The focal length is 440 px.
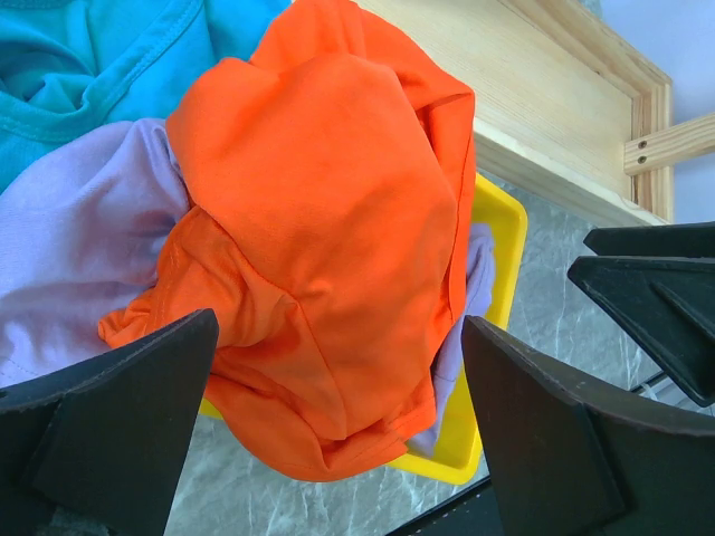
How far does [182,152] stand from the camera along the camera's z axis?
196mm

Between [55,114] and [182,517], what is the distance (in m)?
0.255

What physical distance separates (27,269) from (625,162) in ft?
2.247

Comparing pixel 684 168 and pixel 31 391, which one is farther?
pixel 684 168

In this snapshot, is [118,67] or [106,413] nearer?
[106,413]

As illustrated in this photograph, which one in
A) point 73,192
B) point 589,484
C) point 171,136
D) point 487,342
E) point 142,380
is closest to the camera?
point 589,484

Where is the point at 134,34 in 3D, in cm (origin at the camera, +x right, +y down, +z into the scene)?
(-12.8, -13.7, 25.1)

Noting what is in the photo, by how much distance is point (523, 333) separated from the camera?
471mm

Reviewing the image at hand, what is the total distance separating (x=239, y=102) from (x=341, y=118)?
4.8 centimetres

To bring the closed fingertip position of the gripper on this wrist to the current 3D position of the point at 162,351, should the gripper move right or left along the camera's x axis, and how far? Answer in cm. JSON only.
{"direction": "left", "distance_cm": 4.3}

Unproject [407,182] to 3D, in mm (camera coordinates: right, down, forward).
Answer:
(28, -48, 240)

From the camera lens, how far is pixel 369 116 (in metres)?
0.222

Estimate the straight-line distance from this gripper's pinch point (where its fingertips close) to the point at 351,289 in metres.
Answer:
0.084

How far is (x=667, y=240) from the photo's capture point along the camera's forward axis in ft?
0.878

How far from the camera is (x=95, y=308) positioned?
23.4 cm

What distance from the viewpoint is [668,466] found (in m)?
0.052

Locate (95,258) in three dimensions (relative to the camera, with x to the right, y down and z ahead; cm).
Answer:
(-12.1, -0.6, 20.1)

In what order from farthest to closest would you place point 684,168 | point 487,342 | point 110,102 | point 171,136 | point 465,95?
1. point 684,168
2. point 465,95
3. point 110,102
4. point 171,136
5. point 487,342

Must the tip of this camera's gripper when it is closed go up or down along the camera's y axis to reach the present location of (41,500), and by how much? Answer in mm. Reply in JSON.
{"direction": "down", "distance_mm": 19}

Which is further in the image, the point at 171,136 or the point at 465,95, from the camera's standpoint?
the point at 465,95

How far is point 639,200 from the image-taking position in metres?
0.595

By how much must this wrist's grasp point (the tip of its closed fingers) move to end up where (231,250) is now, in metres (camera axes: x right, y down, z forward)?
(-0.050, -0.027, 0.048)

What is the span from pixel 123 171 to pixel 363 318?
0.451ft

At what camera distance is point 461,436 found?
35.2 cm

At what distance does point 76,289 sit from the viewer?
0.222m

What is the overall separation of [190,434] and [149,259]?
0.136 m

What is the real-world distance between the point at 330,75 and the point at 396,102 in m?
0.043
